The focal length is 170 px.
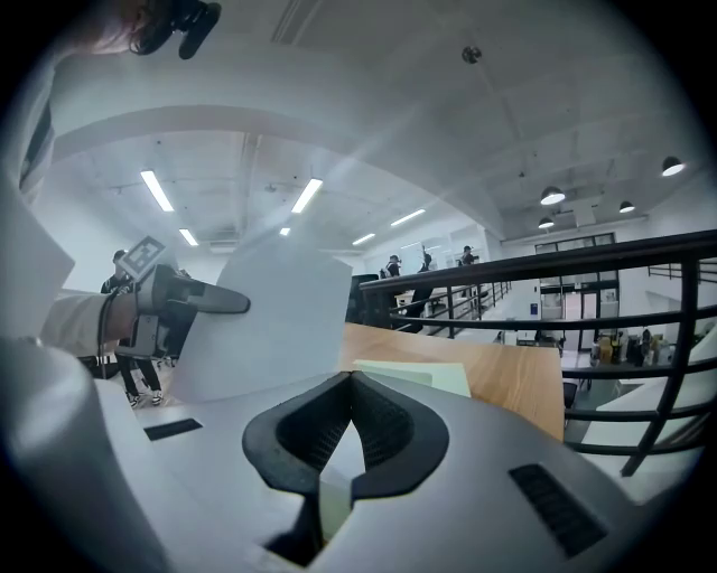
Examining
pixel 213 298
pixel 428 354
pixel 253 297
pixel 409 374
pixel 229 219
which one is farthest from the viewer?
pixel 229 219

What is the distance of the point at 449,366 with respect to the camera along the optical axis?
0.949 ft

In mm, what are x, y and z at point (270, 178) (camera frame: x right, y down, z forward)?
(-1724, -2212, 2875)

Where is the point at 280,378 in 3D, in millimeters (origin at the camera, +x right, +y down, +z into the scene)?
(-100, 122, 200)

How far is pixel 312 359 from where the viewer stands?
0.761ft

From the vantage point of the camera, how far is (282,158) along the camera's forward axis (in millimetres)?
2450

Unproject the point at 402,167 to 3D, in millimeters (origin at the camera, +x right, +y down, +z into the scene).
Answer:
(499, -1280, 1547)

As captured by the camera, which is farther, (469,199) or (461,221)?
(461,221)

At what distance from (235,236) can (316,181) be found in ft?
12.273

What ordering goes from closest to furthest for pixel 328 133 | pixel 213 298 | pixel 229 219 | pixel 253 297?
pixel 213 298, pixel 253 297, pixel 328 133, pixel 229 219

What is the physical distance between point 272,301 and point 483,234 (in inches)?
216.92

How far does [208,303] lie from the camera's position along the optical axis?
0.553 ft

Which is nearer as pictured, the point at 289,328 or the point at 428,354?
the point at 289,328

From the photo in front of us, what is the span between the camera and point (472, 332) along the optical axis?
2.264m

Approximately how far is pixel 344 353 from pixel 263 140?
3197mm

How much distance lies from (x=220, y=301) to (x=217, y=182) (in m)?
3.998

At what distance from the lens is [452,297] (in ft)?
6.122

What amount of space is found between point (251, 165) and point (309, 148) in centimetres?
109.0

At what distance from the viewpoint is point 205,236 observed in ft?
13.244

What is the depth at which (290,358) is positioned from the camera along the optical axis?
0.714ft

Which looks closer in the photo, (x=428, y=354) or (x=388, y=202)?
(x=428, y=354)

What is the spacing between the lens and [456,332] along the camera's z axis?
205.8 cm

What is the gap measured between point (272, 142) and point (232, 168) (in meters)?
0.941
